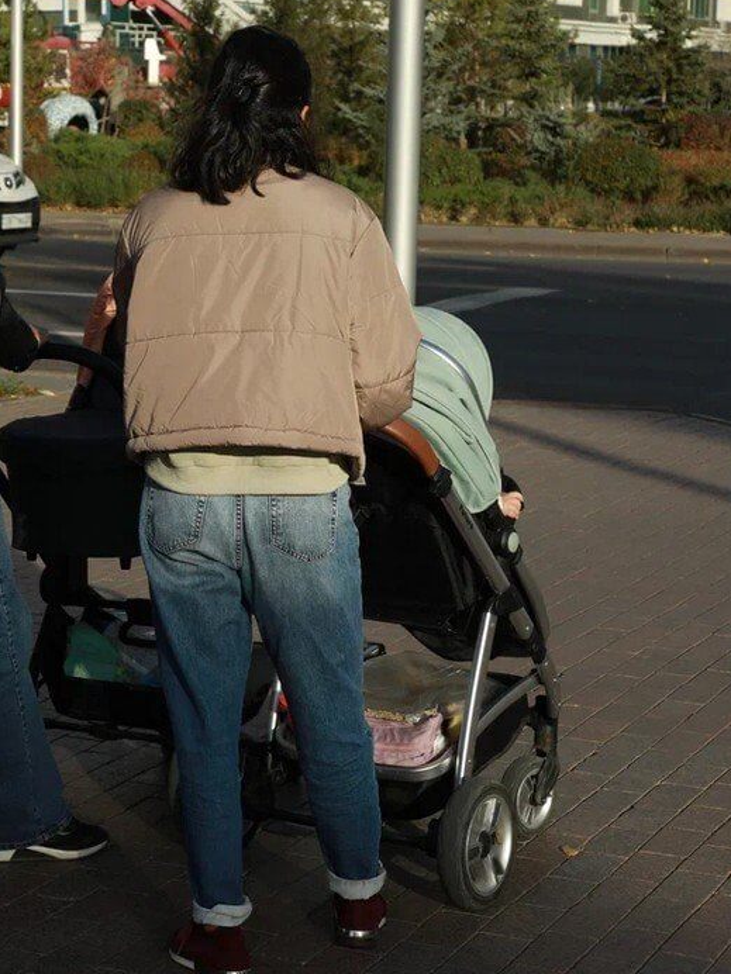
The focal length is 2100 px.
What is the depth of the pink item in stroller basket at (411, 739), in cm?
472.3
